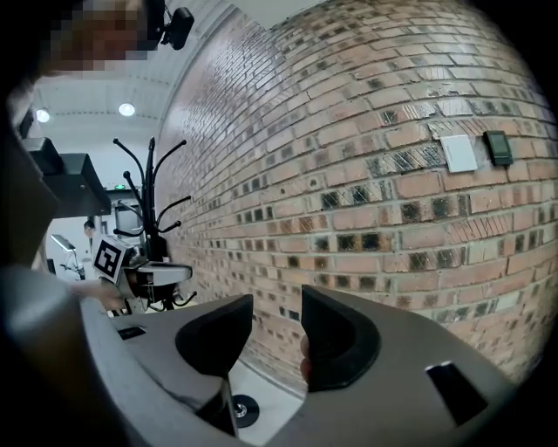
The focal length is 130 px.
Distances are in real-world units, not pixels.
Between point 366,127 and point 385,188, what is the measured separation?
0.168 metres

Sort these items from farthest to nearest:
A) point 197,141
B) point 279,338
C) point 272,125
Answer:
1. point 197,141
2. point 279,338
3. point 272,125

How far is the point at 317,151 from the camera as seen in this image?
35.1 cm

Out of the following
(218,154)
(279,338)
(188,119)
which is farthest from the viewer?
(188,119)

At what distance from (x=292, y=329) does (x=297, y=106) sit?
2.940 ft

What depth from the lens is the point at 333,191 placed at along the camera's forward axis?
343mm

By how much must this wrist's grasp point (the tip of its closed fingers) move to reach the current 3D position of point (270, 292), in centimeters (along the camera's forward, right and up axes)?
(44.5, -2.2, -24.6)

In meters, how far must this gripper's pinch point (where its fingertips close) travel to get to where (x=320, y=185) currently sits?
0.336

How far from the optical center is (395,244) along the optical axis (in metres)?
0.260

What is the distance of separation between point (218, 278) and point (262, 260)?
1.815 ft

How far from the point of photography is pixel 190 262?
1.339 metres

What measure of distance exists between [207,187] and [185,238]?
0.881m

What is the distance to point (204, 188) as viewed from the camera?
2.742 ft

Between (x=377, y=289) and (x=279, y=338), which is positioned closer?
(x=377, y=289)

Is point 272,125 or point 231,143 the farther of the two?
point 231,143

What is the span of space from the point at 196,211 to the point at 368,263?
1148 mm

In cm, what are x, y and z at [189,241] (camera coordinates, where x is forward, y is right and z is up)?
(122.6, -91.9, -16.9)

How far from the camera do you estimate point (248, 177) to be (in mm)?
544

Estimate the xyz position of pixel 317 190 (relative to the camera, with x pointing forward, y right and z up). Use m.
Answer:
(0.370, 0.120, 0.102)

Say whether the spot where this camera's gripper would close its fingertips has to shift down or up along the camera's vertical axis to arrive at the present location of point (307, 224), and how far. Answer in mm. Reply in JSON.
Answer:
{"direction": "up", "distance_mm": 55}

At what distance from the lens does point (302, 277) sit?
443 millimetres

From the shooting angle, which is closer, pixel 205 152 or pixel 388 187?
pixel 388 187

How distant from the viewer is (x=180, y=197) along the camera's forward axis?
127.9 cm

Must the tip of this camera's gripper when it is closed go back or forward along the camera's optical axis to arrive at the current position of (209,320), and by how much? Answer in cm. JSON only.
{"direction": "back", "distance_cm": 5.9}

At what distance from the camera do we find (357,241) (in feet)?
1.053

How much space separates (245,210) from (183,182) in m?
1.101

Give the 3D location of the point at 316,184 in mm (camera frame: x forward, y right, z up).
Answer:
(370, 118, 120)
